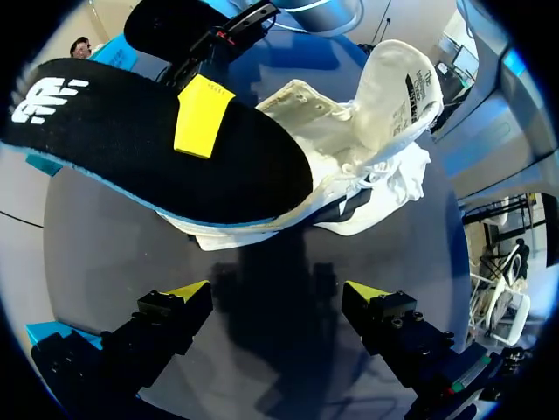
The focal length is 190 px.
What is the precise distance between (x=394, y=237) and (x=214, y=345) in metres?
0.253

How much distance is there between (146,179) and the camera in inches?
2.51

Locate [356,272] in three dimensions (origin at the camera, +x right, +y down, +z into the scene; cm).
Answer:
(8.9, 6.6, 18.8)

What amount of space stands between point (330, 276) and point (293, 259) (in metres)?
0.046

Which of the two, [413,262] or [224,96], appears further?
[413,262]

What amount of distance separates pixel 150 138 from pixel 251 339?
0.204 meters

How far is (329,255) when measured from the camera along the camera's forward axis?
0.629 feet

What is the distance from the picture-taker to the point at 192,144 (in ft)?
0.246

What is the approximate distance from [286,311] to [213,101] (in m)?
0.193

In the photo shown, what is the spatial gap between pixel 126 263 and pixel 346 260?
28.0 cm

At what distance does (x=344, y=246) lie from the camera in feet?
0.638

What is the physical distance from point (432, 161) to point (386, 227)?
0.176m

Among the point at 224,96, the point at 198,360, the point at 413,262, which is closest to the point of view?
the point at 224,96

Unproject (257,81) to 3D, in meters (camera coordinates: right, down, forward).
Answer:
(-0.034, -0.220, 0.249)

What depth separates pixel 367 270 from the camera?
189 mm

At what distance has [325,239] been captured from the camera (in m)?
0.196

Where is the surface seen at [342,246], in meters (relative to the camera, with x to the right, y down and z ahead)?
(0.072, 0.036, 0.195)

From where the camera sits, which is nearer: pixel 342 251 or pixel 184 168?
pixel 184 168

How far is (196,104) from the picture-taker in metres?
0.068

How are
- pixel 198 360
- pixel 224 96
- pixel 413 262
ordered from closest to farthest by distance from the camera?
pixel 224 96 < pixel 198 360 < pixel 413 262

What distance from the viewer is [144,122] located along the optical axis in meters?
0.060

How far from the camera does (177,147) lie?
72 mm
